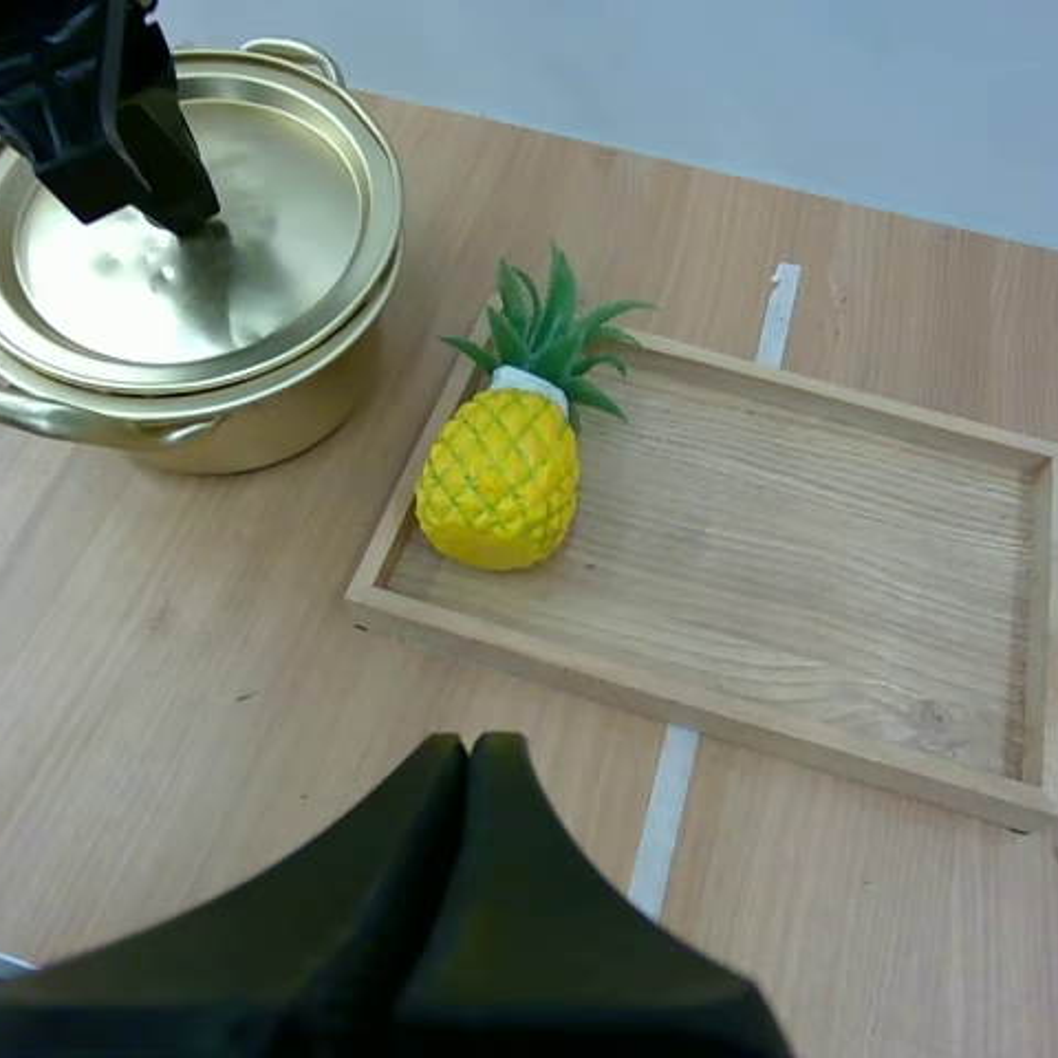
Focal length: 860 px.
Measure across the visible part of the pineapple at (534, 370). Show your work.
Physical size ≈ 12.4 cm
Edge pixels: (491, 570), (560, 251)
Apparent size = sqrt((560 - 491)^2 + (570 - 251)^2) = 326 px
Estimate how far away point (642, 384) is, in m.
0.386
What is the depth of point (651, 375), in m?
0.388
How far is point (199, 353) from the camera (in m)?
0.308
